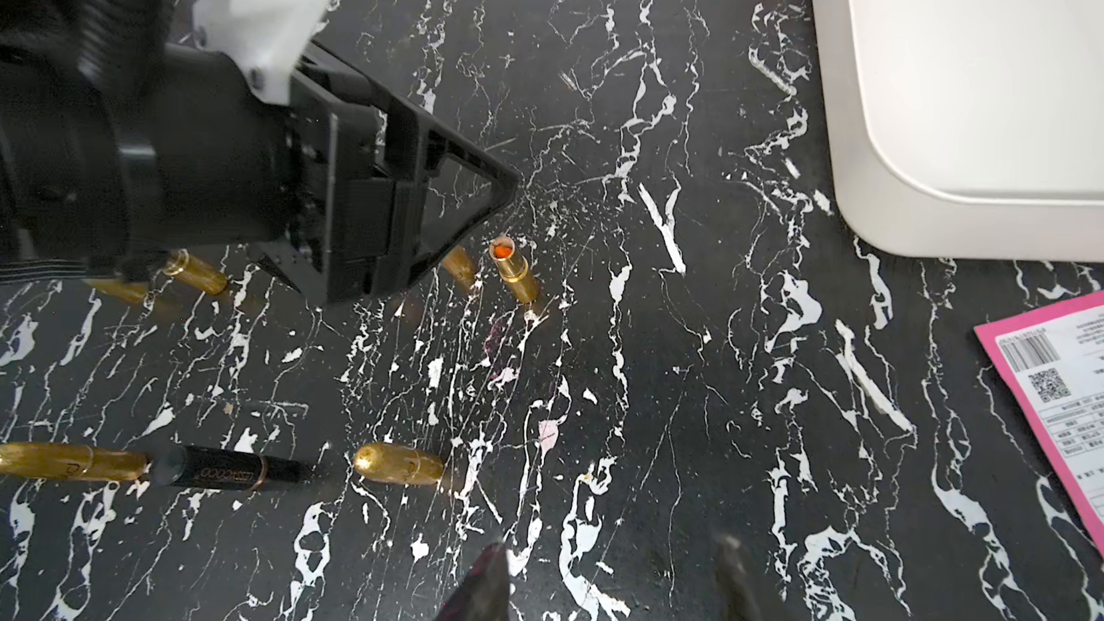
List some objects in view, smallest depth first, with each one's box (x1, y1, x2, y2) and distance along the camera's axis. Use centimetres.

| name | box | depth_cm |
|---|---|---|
| black and gold lipstick | [150, 444, 302, 491] | 22.7 |
| gold lipstick cap | [354, 442, 445, 485] | 23.1 |

